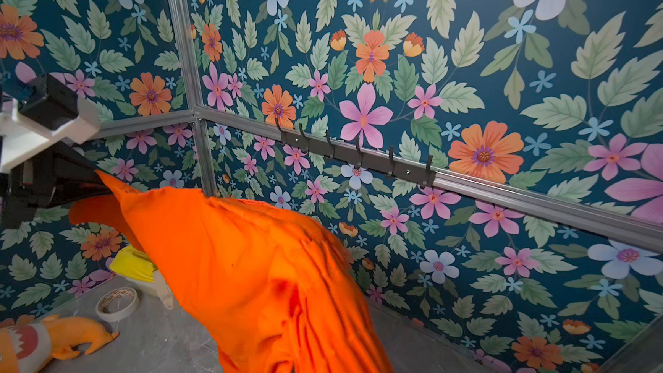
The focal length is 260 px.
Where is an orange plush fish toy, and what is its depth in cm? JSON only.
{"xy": [15, 351], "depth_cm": 50.3}
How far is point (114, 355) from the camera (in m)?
0.591
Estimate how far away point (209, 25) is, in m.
0.715
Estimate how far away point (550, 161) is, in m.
0.432
